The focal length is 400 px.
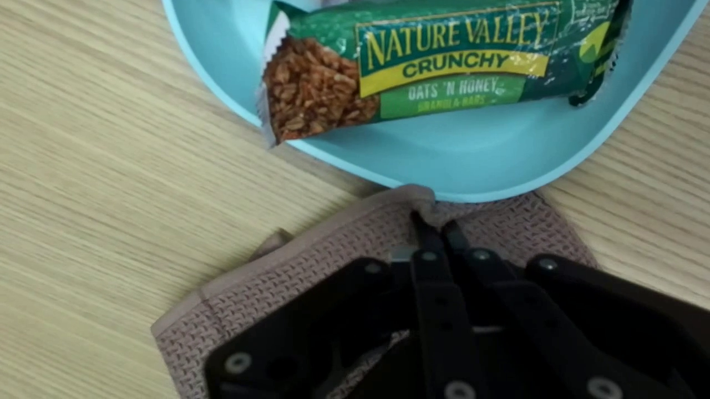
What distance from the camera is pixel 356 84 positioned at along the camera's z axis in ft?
0.46

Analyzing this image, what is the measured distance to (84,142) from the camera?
0.21 m

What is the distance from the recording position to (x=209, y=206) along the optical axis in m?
0.21

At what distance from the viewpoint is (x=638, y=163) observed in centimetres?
18.2

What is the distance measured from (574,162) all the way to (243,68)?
14.2 cm

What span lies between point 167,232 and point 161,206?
1.5 cm

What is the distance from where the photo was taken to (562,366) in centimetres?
7.5

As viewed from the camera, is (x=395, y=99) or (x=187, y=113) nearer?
(x=395, y=99)

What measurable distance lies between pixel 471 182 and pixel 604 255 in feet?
0.28

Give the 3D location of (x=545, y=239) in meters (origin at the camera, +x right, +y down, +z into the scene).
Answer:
(0.088, 0.021, 0.190)

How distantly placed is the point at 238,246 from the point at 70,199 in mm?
98

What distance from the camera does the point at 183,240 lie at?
223 mm

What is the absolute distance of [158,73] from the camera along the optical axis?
0.639 ft

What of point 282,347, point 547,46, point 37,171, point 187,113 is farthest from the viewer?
point 37,171

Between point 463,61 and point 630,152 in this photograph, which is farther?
point 630,152

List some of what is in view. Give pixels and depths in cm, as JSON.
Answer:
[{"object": "light-blue bowl", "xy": [471, 139], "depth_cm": 18.5}, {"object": "green granola bar", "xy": [455, 61], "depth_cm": 13.8}]

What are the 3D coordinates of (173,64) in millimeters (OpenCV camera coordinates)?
(-88, -62, 193)

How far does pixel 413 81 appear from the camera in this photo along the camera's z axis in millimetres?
140
